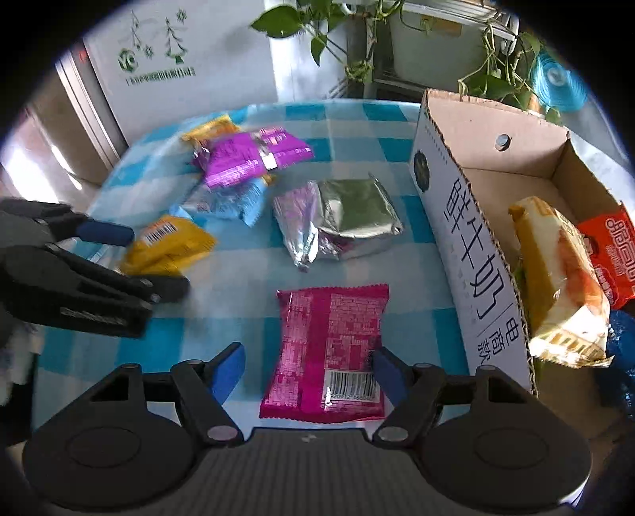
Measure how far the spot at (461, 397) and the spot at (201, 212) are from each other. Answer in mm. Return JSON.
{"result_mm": 215}
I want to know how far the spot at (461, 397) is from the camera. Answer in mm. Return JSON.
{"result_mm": 76}
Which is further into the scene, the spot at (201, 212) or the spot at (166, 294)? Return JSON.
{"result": "spot at (201, 212)"}
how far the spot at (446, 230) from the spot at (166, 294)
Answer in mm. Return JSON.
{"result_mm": 193}
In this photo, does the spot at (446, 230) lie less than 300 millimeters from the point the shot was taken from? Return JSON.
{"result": true}
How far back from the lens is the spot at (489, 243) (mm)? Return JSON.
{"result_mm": 131}
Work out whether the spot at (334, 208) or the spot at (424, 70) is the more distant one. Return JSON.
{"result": "spot at (424, 70)"}
